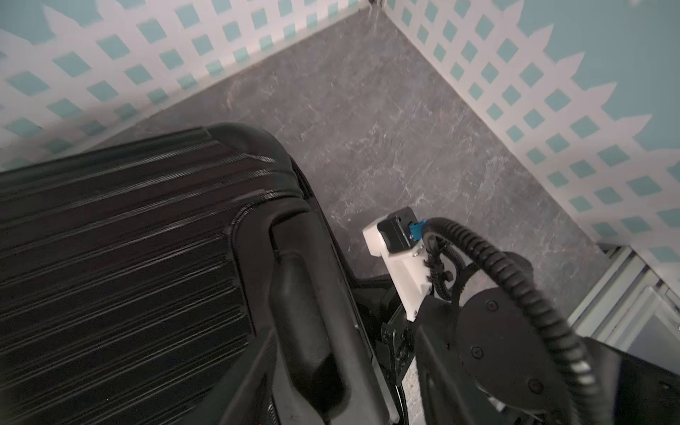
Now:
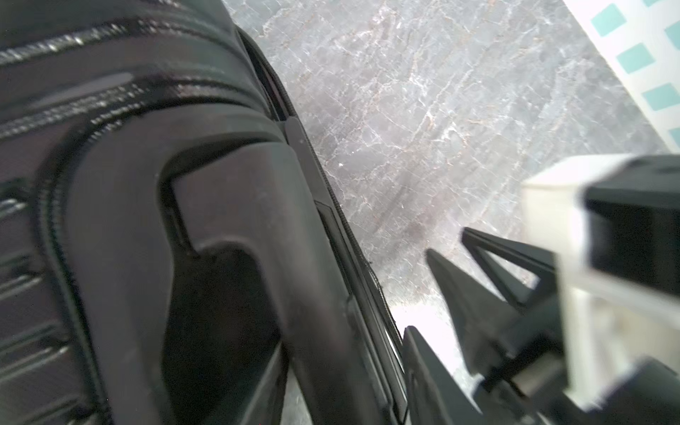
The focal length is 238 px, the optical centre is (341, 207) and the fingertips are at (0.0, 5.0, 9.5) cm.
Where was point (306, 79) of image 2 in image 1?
[327, 166]
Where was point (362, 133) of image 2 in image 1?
[363, 199]
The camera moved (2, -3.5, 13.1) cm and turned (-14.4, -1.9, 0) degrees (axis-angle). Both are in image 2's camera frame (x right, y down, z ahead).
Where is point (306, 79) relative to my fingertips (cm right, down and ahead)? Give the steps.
In image 1: (327, 166)
Lens distortion: small, but non-square pixels can throw off triangulation
Depth ≈ 27.8 cm
Right of the camera ≈ -4.1 cm
Down from the camera ≈ -14.0 cm
From the fingertips = (right, down, depth) - fingertips = (-4.1, -14.0, 27.8) - (0.0, 5.0, 9.5) = (-4.1, -19.0, 18.3) cm
Would the fingertips close on that exact spot? no
